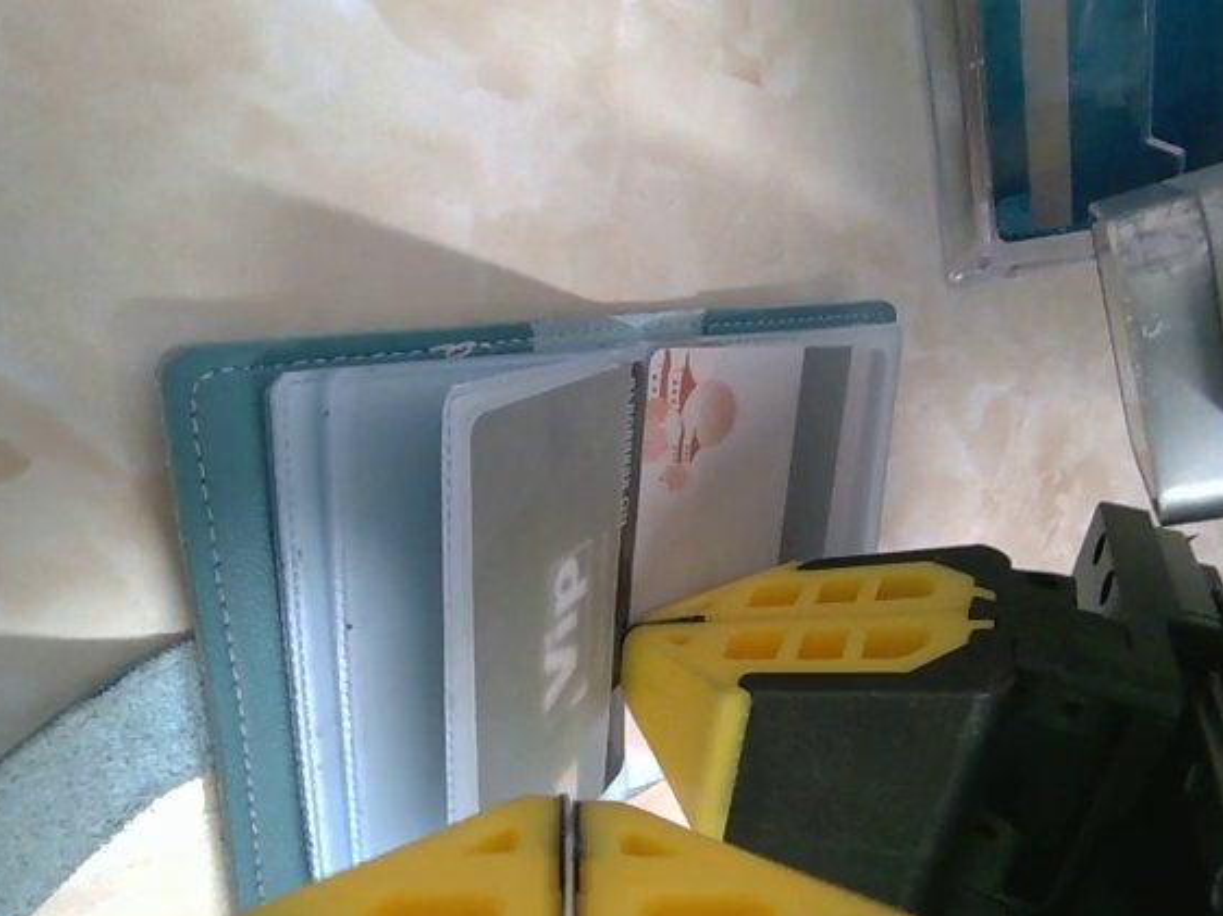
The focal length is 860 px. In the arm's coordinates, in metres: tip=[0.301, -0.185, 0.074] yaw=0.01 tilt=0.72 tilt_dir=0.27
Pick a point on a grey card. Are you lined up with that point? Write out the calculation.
Grey card: at (538, 444)
Where the gripper would land if it went straight down: (361, 685)
Gap right in the image ≈ 0.024 m
Gap up in the image ≈ 0.036 m
Image right, in the arm's axes = (cos(yaw), sin(yaw)) = (cos(0.01), sin(0.01)) = (1.000, 0.010)
Image up, in the arm's axes = (-sin(yaw), cos(yaw)) = (-0.010, 1.000)
Move = gap right × image right + gap up × image up = 0.024 × (1.000, 0.010) + 0.036 × (-0.010, 1.000) = (0.024, 0.036) m
Target = tip + move = (0.301, -0.185) + (0.024, 0.036) = (0.325, -0.149) m
Length of the move = √(0.024² + 0.036²) = 0.043 m
Lined up (within 0.02 m)? 0.043 ≥ 0.02, so no
